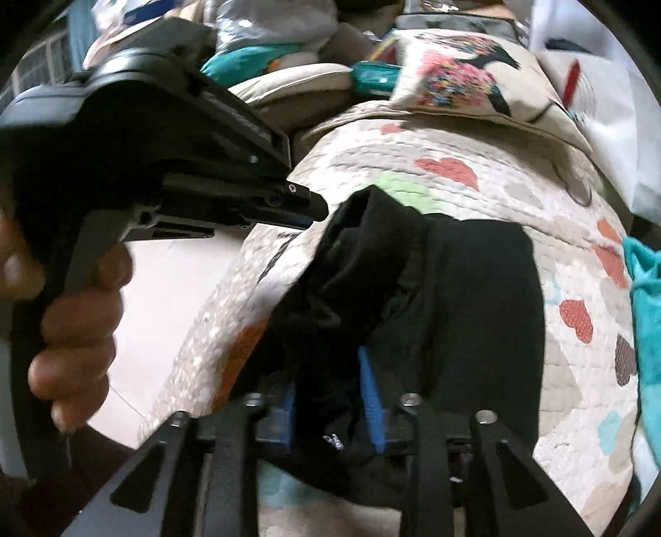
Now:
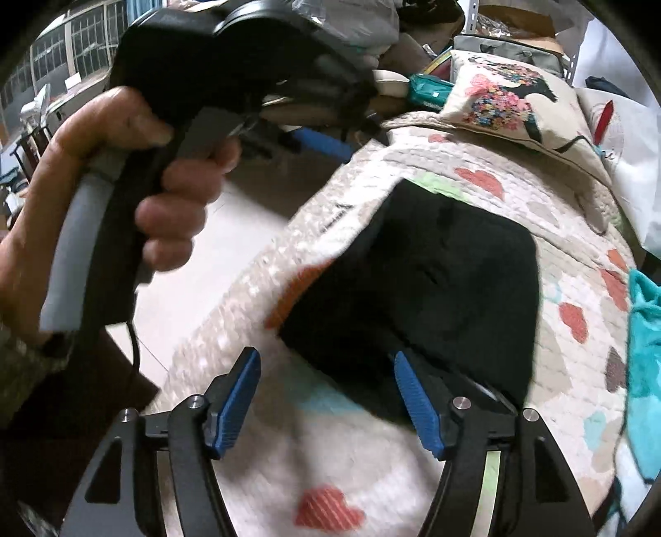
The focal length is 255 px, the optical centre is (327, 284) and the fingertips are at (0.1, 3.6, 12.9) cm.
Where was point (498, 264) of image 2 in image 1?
[485, 274]
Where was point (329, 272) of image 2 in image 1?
[273, 329]
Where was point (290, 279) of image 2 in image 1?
[232, 343]
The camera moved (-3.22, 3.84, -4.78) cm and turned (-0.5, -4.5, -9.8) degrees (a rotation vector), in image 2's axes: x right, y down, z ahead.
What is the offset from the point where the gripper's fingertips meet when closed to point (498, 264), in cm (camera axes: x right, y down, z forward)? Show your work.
Match in image 1: (485, 274)
Lens distortion: too large to triangulate
Depth ≈ 18.3 cm
Right of the camera ≈ 14.8 cm
Down from the camera ≈ -1.7 cm
Offset = (right, down, depth) − fingertips = (14.8, -1.7, 18.3) − (0.1, 3.6, 12.9) = (14.7, -5.3, 5.4) cm
Would closing now pinch that exact spot? no
